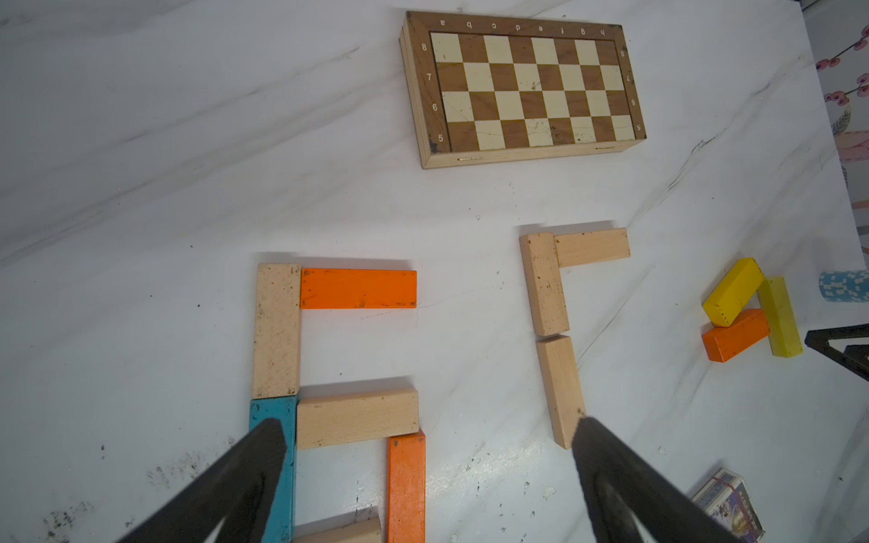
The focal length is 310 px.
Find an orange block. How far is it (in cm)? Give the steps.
Pixel: (333, 289)
Edge pixels: (301, 288), (416, 290)
Span in pixels = sqrt((416 - 301)^2 + (290 - 288)^2) = 115 px
True span ≈ 8.8 cm
Depth = focal length * true span / span in pixels = 310 * 8.8 / 115 = 23.7 cm
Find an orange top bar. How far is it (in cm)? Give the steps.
Pixel: (405, 457)
Edge pixels: (388, 486), (425, 486)
Span in pixels = 425 - 388 = 37 px
True span ≈ 2.9 cm
Depth = focal length * true span / span in pixels = 310 * 2.9 / 37 = 24.3 cm
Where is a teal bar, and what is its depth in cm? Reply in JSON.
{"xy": [273, 408], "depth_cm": 21.3}
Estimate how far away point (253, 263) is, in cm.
23.3
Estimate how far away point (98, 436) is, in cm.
19.8
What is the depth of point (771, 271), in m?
0.392
